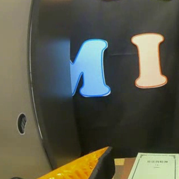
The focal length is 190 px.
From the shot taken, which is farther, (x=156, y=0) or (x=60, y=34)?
(x=156, y=0)

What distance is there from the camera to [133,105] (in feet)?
2.90

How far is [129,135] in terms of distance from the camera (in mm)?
910

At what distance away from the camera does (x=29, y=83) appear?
1.298 ft

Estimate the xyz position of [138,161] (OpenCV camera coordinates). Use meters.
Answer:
(0.170, 0.329, 0.653)

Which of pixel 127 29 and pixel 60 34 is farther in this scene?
pixel 127 29

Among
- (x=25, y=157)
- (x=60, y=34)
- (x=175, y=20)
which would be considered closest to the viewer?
(x=25, y=157)

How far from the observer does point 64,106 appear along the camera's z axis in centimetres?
62.9

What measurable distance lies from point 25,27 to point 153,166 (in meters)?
0.64

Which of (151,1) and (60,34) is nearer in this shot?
(60,34)

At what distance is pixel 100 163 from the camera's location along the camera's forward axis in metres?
0.12

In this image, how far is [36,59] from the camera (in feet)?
1.29

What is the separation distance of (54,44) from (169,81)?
60.7 centimetres

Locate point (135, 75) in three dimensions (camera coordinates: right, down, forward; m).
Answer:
(0.222, -0.080, 0.861)

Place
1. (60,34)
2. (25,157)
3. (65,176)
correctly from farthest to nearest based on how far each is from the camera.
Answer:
(60,34)
(25,157)
(65,176)

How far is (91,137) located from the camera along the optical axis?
0.93m

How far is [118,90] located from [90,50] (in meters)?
0.26

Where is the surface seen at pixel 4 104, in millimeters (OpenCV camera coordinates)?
(-155, 32, 296)

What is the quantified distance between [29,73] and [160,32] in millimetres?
706

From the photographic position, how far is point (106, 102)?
90.3 centimetres

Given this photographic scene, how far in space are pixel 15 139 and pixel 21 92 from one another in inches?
4.10

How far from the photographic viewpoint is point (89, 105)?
911 mm

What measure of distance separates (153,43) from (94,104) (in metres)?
0.45
